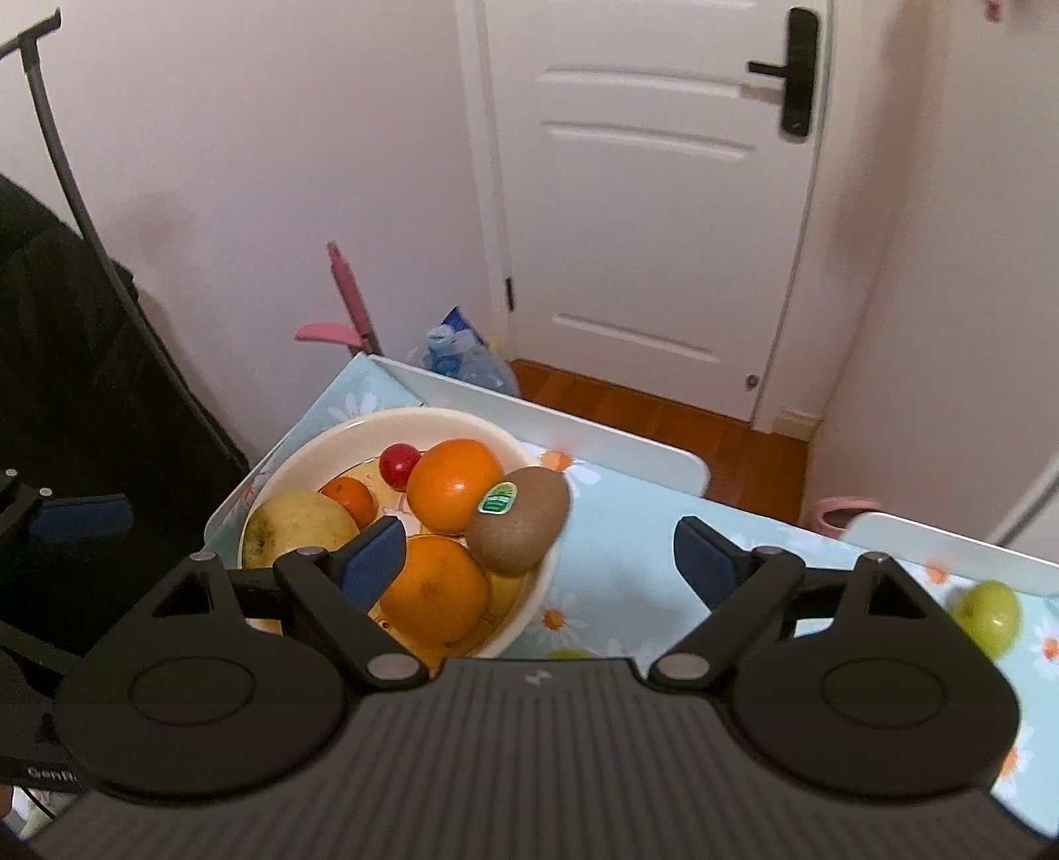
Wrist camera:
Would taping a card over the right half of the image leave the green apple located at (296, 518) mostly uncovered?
Yes

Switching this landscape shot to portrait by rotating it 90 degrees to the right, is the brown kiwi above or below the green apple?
Below

